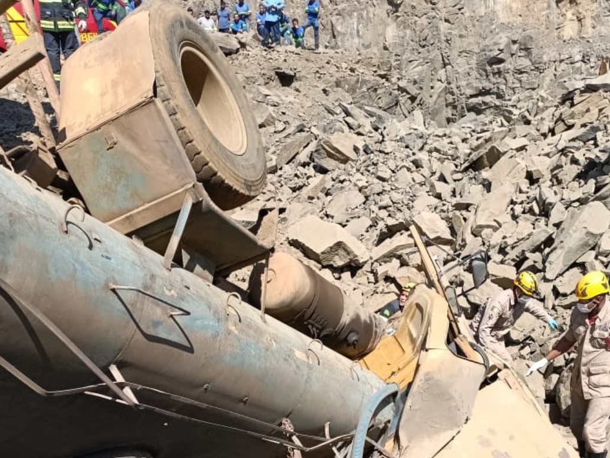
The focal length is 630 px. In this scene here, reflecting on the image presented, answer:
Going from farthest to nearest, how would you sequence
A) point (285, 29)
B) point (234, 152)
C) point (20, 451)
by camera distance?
point (285, 29) > point (234, 152) > point (20, 451)

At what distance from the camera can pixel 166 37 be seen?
105 inches

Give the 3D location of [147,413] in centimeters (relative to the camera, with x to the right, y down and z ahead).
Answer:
(-55, 65, 223)

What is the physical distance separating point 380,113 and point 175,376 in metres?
11.2

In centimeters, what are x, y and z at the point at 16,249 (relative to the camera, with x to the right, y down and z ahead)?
(-79, 6, 174)

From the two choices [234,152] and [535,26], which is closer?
[234,152]

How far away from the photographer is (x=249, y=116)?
11.3 ft

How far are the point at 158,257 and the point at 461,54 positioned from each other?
56.8 feet

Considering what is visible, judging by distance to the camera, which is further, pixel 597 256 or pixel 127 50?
pixel 597 256

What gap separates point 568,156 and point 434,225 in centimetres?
230

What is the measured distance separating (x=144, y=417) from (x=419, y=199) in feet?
21.9

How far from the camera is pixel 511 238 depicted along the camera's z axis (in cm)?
695

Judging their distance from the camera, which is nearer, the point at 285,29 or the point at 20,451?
the point at 20,451

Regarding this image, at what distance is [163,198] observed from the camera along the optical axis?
8.07ft

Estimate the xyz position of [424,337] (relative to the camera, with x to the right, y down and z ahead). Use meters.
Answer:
(0.73, 0.66, 3.82)

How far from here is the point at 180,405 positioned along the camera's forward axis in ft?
7.54

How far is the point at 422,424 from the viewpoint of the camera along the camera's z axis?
3.51 metres

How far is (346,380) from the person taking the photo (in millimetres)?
3216

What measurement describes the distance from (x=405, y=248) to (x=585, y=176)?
104 inches

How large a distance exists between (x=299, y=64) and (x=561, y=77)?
8.61 m

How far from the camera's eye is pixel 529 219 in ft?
23.9

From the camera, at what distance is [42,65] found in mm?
2818

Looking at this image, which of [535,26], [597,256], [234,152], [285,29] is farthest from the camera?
[535,26]
